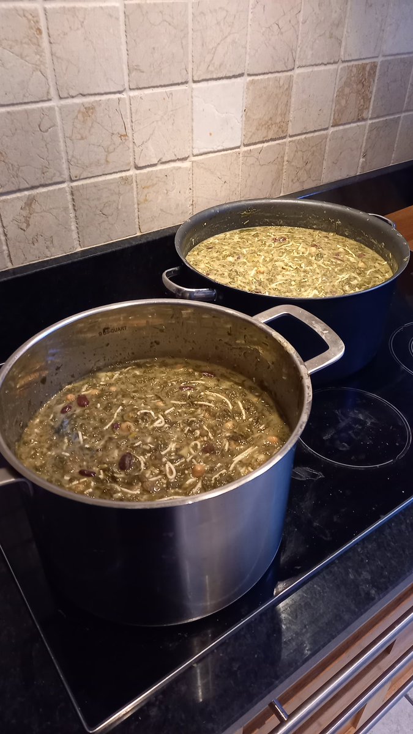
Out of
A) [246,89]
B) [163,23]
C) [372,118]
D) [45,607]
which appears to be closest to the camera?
[45,607]

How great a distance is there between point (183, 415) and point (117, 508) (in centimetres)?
31

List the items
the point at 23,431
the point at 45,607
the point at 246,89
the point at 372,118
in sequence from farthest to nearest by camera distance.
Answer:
the point at 372,118, the point at 246,89, the point at 23,431, the point at 45,607

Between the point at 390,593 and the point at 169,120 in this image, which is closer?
the point at 390,593

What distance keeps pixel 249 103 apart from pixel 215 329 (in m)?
0.60

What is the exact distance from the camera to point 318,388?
0.99 metres

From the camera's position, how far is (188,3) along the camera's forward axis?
3.10 feet

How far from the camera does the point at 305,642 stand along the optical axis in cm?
62

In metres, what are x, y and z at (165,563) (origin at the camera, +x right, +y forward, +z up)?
(-0.04, 0.54, -0.19)

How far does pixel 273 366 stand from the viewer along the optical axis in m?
0.75

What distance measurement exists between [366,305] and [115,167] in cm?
52

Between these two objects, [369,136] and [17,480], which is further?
[369,136]

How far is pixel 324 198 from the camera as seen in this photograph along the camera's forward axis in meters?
1.40

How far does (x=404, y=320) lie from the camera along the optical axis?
1178mm

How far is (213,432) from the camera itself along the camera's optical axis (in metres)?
0.75

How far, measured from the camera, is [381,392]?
3.21ft

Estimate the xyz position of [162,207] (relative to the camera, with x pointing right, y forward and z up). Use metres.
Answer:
(-0.09, 1.13, 0.33)

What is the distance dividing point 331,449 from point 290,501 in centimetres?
13

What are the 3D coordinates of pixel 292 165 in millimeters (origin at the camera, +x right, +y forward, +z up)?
(205, 1310, 480)

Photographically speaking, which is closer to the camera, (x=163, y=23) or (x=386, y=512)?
(x=386, y=512)

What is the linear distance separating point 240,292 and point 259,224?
430 mm

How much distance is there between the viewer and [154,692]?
566 millimetres

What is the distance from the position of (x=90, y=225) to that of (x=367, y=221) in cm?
58
